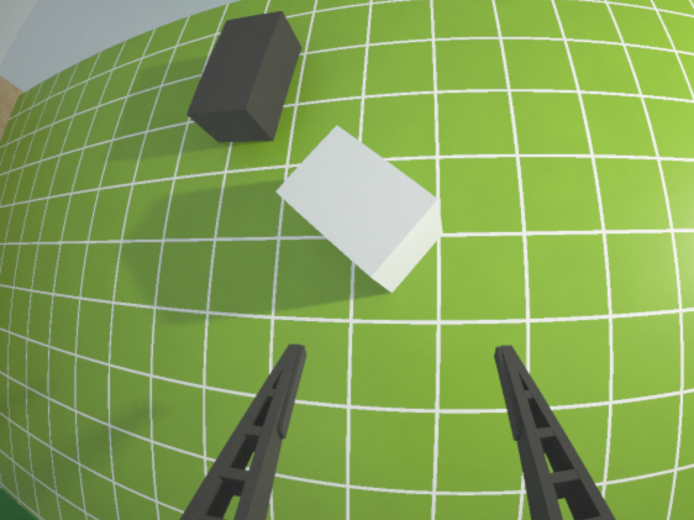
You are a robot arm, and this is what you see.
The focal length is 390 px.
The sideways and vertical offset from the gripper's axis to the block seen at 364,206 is 2 cm left and 3 cm up.
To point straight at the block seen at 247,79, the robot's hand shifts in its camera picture up.
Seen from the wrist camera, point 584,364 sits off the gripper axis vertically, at 6 cm down.
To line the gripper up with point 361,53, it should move 3 cm left and 10 cm up.
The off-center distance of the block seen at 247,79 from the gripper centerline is 11 cm left.
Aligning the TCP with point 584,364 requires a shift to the right.
